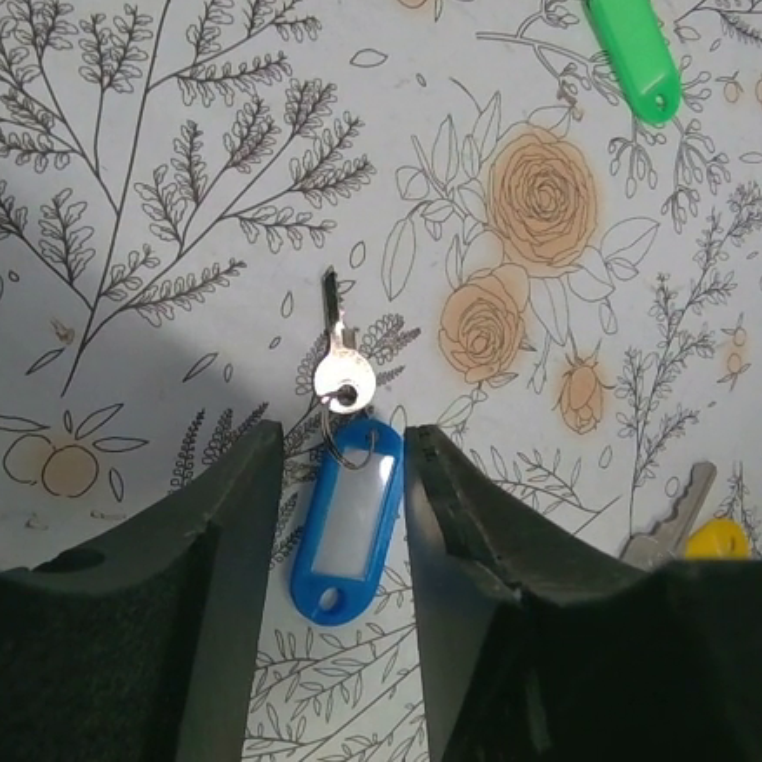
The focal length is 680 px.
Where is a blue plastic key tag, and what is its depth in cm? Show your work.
Location: (354, 510)
Opposite edges: (323, 623), (377, 421)
Size in pixels = √((377 - 323)² + (623 - 421)²) = 209 px
Actual size ≈ 4.8 cm
Depth = focal length · actual size / size in pixels = 680 · 4.8 / 209 = 15.6 cm
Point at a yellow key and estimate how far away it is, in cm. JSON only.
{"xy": [721, 540], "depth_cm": 21.7}
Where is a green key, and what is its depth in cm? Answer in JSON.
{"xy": [620, 9], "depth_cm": 19.3}
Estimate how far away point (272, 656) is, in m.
0.153
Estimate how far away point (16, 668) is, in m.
0.041
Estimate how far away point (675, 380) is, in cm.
21.0
